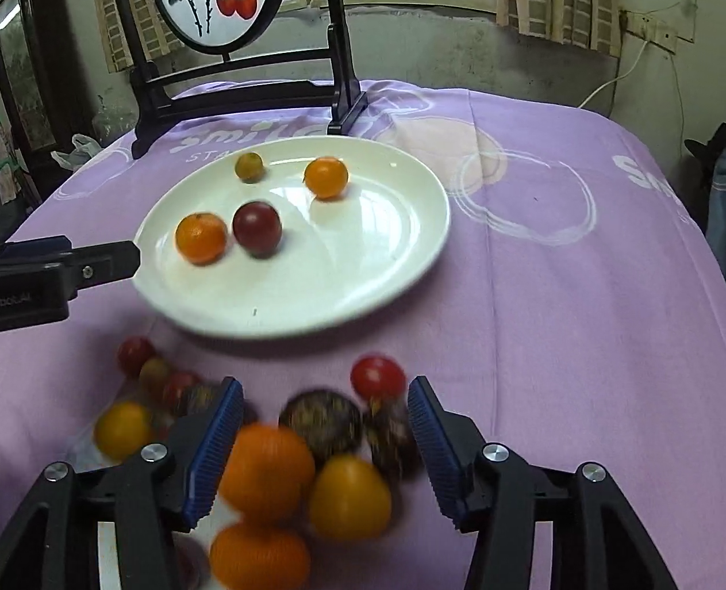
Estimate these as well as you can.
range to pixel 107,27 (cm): 65.4
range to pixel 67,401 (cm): 18.7
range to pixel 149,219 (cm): 26.7
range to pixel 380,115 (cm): 43.8
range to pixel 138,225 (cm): 31.8
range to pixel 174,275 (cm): 25.2
